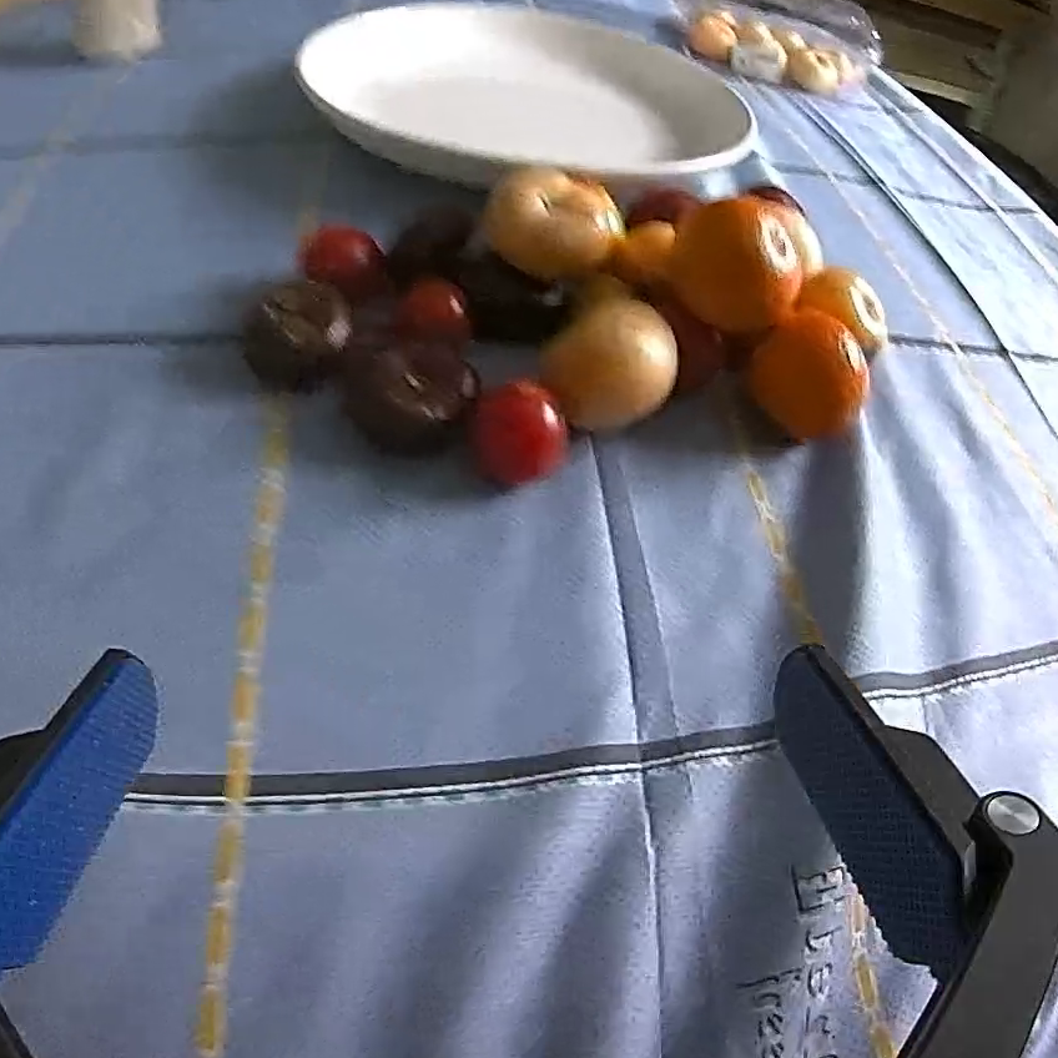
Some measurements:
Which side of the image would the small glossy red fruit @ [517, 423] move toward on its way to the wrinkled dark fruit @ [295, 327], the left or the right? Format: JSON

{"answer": "left"}

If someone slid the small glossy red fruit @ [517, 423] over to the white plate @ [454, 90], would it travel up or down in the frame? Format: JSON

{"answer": "up"}

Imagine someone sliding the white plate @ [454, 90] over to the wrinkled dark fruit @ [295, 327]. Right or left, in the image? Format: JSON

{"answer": "left"}

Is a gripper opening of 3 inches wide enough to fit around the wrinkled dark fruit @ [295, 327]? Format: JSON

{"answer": true}

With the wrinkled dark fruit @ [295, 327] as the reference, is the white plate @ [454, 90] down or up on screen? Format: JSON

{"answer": "up"}

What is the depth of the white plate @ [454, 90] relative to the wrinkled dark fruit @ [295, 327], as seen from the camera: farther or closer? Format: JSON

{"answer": "farther"}

